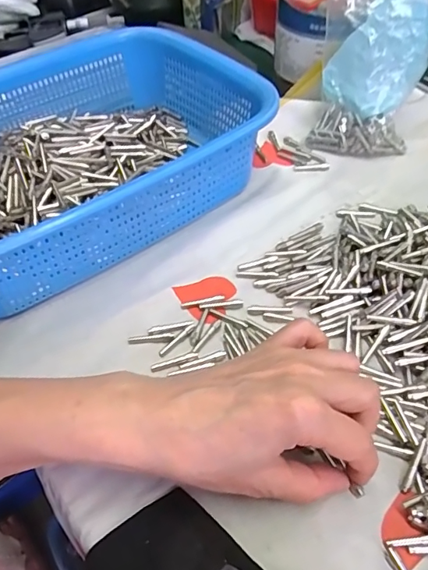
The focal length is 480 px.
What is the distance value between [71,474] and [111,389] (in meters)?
0.068

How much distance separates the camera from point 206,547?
0.221 meters

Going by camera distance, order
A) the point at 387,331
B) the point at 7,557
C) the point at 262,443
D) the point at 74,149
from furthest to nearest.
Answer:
the point at 7,557 > the point at 74,149 > the point at 387,331 > the point at 262,443

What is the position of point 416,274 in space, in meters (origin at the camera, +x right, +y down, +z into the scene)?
(0.130, -0.006, 0.312)

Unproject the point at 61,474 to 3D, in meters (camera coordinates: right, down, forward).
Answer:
(-0.083, 0.103, 0.251)

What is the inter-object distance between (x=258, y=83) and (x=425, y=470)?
29.7cm

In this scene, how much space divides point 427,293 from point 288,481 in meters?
0.158

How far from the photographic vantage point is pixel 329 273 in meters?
0.329

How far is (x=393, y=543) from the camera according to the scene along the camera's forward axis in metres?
0.217

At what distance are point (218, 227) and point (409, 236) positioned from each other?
0.451 feet

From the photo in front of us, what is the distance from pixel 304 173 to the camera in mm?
421

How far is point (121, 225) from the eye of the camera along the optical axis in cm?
32.9

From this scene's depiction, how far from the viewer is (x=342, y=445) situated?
0.204m

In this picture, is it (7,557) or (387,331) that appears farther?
(7,557)

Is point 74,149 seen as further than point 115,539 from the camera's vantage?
Yes

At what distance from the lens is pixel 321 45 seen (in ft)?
1.427

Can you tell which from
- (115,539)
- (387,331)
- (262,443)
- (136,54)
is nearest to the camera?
(262,443)

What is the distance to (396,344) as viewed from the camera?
0.288 meters

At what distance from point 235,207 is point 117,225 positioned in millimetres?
108

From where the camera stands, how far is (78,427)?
20.8 cm

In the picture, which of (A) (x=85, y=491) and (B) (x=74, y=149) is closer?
(A) (x=85, y=491)

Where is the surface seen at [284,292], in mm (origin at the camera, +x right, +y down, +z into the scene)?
(48, 6, 328)

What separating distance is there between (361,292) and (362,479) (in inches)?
4.93
